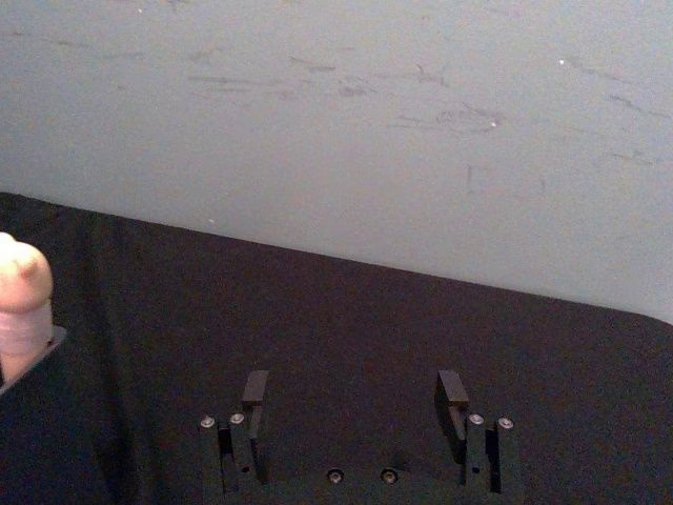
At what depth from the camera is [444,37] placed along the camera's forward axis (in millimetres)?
314

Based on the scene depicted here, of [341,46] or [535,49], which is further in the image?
[341,46]

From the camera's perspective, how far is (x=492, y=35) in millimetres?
307

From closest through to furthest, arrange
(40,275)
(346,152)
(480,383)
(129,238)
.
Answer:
(40,275), (480,383), (346,152), (129,238)

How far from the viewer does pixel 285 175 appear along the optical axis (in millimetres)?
404

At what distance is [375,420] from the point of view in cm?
27.0

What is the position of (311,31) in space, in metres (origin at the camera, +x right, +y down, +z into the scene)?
(-0.018, -0.180, 0.333)

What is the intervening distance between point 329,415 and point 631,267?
30.7 centimetres

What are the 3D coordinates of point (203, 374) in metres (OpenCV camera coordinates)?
(-0.092, 0.086, 0.292)

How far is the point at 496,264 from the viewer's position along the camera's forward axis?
1.318ft

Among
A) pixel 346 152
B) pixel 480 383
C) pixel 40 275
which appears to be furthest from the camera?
pixel 346 152

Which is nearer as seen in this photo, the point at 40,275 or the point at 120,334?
the point at 40,275

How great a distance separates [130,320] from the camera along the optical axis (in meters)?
0.331

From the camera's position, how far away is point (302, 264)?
16.23 inches

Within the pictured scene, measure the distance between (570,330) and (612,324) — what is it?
0.150 feet

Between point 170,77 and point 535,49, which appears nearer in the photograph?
point 535,49

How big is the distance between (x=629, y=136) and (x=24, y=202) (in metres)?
0.609

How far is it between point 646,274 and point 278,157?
0.356 meters

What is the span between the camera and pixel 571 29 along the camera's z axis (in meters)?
0.295

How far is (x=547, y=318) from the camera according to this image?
0.370 meters

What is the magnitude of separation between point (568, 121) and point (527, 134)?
3.1cm

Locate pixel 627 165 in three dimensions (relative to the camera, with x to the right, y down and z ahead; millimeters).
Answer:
(237, -71, 332)

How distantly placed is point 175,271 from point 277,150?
0.489 ft
